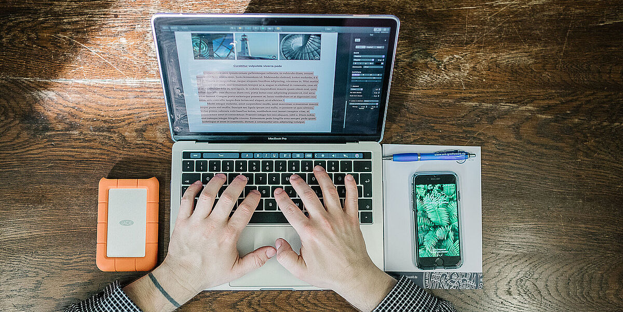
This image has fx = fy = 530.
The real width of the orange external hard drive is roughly 8.6 centimetres.
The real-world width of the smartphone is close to 6.8 centimetres.
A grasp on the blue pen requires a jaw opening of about 1.0 centimetres.
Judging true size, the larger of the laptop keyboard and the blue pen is the laptop keyboard.
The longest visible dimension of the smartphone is 14.0 centimetres.
